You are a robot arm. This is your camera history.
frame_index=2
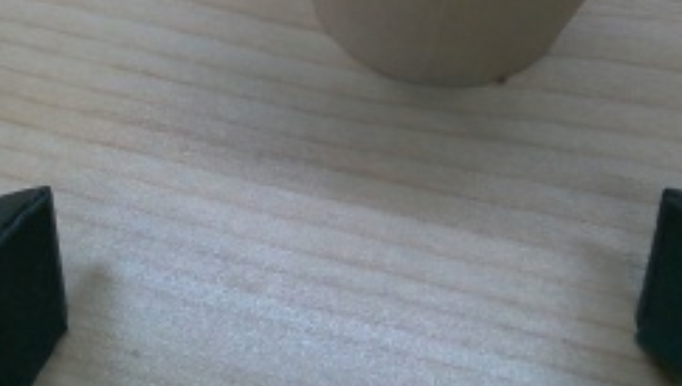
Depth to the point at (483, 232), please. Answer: 4.2 in
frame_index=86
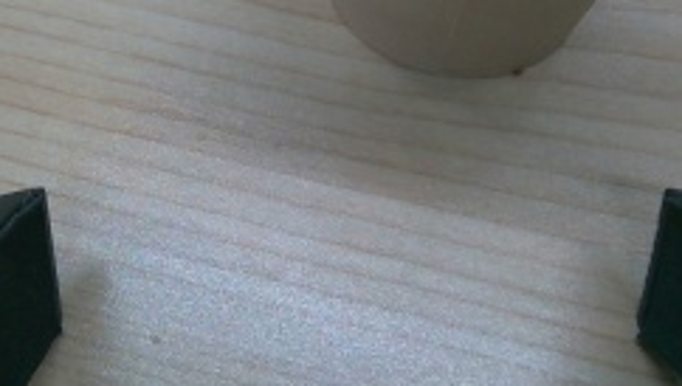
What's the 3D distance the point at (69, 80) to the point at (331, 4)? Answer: 2.1 in
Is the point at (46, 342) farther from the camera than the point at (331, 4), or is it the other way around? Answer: the point at (331, 4)
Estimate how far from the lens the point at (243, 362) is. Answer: 3.8 in
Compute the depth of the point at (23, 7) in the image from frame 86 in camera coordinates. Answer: 4.7 in
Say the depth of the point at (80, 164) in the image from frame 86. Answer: 4.2 in
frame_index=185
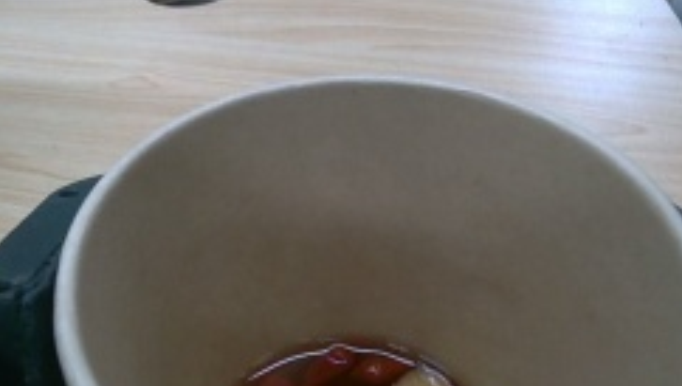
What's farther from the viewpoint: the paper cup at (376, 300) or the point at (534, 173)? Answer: the paper cup at (376, 300)
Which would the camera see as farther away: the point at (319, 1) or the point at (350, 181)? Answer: the point at (319, 1)
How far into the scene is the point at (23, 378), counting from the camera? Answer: 2.6 in
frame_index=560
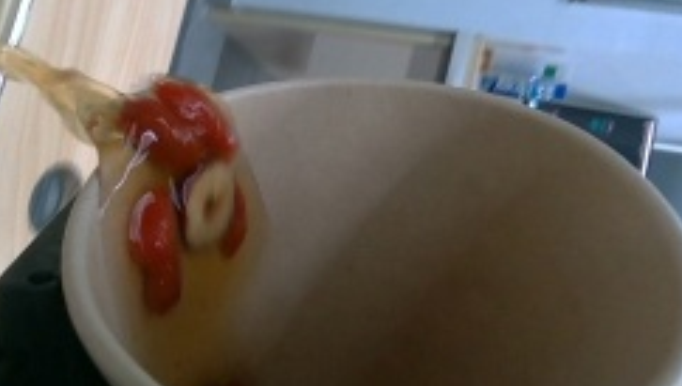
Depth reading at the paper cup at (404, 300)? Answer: 5.1 in
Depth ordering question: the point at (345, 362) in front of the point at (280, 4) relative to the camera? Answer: yes
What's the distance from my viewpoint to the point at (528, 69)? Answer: 58.9 in
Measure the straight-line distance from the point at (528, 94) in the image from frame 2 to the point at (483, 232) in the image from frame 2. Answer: 1.2 in
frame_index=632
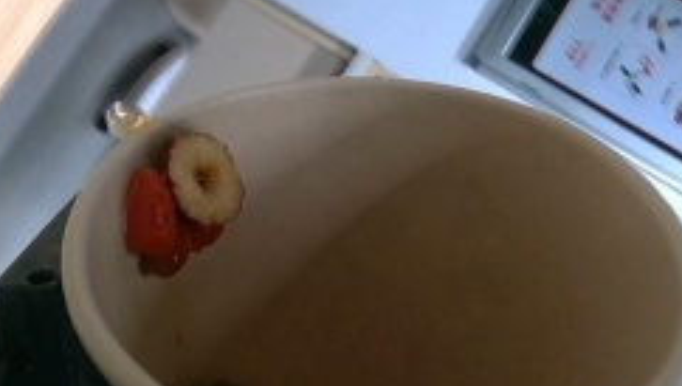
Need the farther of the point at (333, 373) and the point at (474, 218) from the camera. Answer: the point at (333, 373)
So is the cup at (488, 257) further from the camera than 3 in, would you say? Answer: yes
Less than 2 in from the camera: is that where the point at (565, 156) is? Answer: no
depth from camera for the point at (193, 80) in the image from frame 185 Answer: 9.9 in
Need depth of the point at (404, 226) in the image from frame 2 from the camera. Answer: 4.2 in
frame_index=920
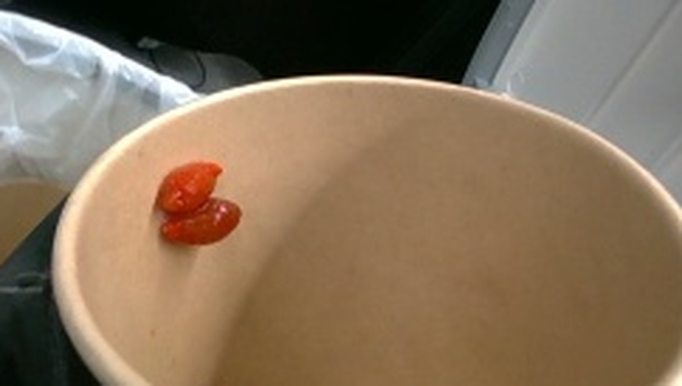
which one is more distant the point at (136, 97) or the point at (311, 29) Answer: the point at (311, 29)
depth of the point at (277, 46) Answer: 62.6 in
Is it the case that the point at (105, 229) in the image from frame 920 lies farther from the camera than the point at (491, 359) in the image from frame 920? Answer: no
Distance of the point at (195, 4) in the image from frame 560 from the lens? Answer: 60.8 in
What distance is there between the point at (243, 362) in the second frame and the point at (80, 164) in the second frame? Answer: 1.8 in
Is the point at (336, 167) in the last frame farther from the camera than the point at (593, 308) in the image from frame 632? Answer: yes
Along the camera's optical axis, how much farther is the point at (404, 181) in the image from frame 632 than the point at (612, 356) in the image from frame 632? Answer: 1.5 in
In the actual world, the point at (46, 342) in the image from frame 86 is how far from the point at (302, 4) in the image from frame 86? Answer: 3.1 in
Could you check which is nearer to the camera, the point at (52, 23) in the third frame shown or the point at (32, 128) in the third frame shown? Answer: the point at (32, 128) in the third frame shown
